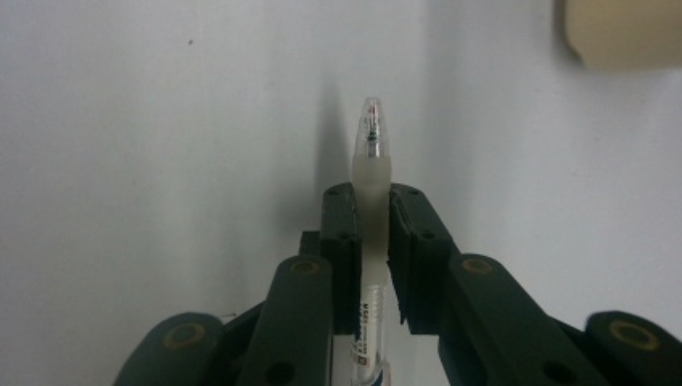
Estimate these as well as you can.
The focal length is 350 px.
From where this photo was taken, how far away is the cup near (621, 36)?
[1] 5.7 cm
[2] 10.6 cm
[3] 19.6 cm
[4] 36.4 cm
2

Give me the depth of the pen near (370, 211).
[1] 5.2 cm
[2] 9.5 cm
2

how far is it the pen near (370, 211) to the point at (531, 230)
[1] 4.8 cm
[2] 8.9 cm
2

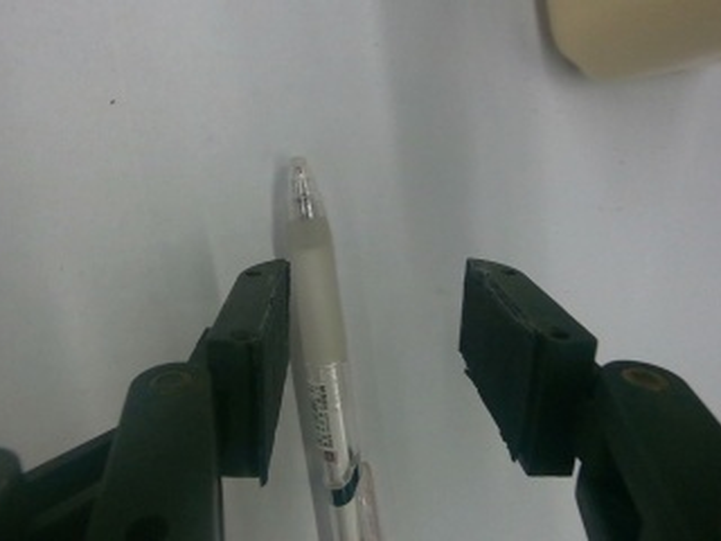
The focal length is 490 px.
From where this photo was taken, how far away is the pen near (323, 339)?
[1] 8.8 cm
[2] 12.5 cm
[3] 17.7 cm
2

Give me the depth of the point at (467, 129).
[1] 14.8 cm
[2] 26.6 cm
1

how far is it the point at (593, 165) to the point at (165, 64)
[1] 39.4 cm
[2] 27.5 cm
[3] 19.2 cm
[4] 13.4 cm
4

